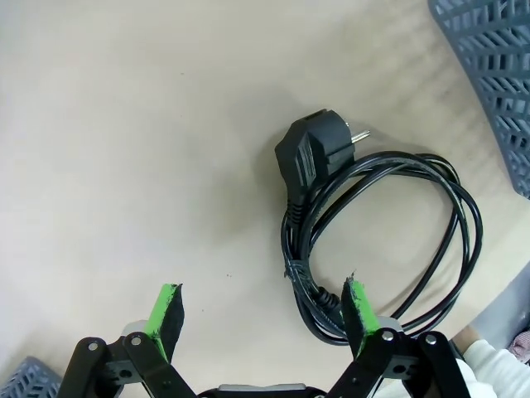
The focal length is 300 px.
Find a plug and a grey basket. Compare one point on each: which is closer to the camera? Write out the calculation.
Plug: at (317, 147), depth ~ 15.0 cm
Grey basket: at (486, 32), depth ~ 12.3 cm
Comparison: 12.3 < 15.0
Answer: grey basket
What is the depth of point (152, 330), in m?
0.103
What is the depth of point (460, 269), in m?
0.228
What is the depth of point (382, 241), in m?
0.210
